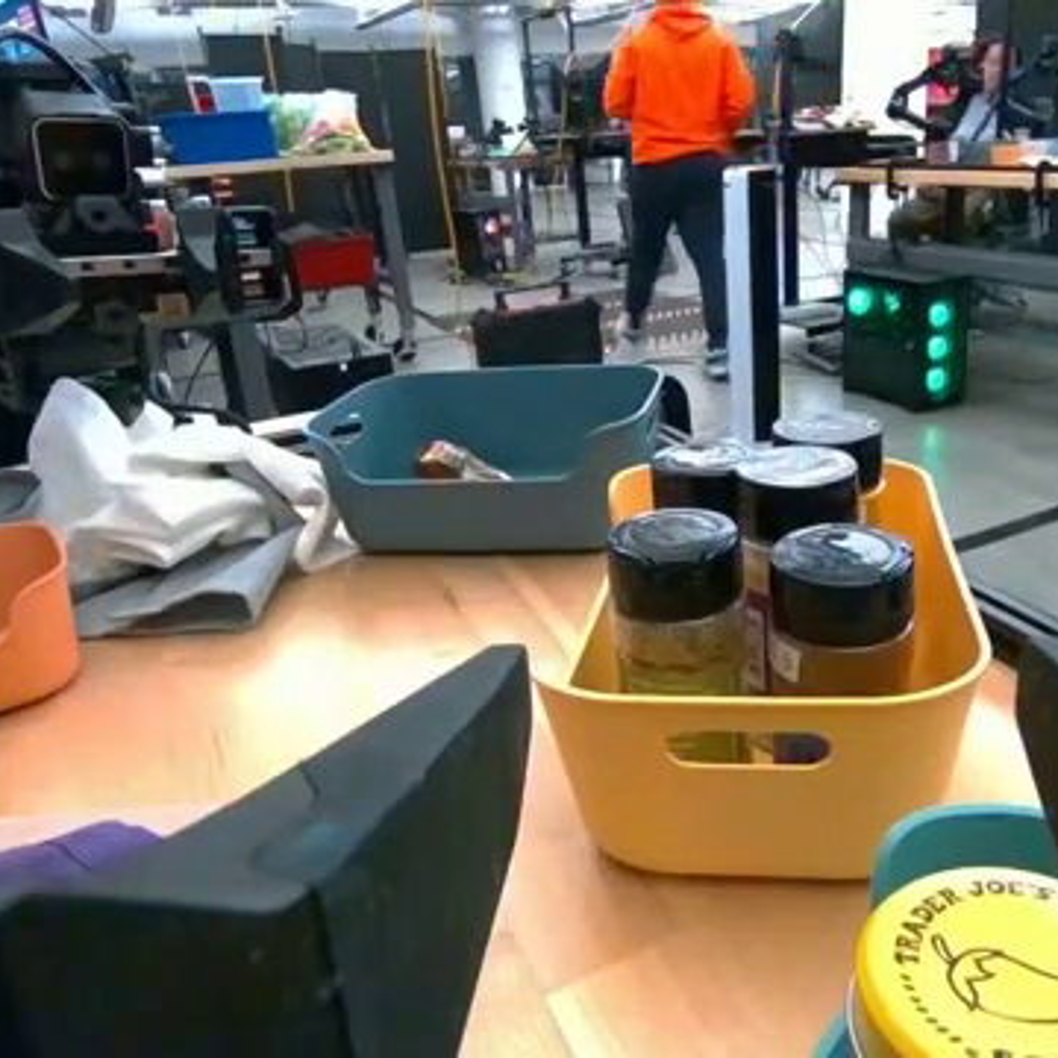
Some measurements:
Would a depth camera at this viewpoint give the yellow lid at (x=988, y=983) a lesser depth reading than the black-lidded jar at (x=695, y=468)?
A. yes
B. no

A.

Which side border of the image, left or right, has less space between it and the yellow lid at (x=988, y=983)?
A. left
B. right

B.

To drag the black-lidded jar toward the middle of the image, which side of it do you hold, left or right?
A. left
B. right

A.

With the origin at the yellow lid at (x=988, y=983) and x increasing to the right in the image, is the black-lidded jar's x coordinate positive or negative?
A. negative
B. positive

A.

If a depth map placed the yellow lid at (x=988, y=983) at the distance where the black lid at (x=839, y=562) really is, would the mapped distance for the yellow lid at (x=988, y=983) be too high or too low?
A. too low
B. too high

B.

